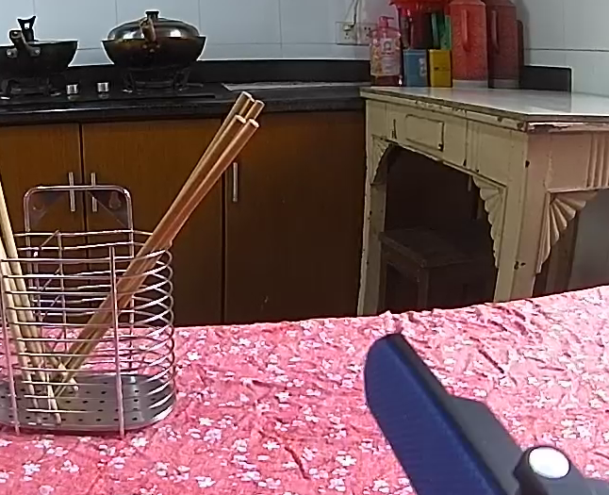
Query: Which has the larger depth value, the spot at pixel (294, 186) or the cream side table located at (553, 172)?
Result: the spot at pixel (294, 186)
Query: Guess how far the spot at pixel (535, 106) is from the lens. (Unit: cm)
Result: around 94.6 centimetres
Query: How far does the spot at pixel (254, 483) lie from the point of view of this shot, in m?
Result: around 0.335 metres
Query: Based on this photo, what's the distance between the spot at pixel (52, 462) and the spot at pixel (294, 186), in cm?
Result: around 126.9 centimetres
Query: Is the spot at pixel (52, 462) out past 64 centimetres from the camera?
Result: no
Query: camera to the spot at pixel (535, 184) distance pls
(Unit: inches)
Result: around 33.0 inches
